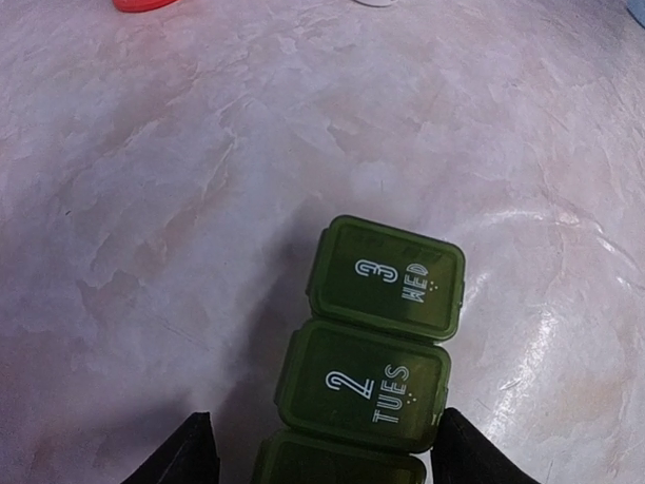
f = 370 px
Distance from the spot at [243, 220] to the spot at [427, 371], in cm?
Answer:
~7.6cm.
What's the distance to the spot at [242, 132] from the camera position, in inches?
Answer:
~5.4in.
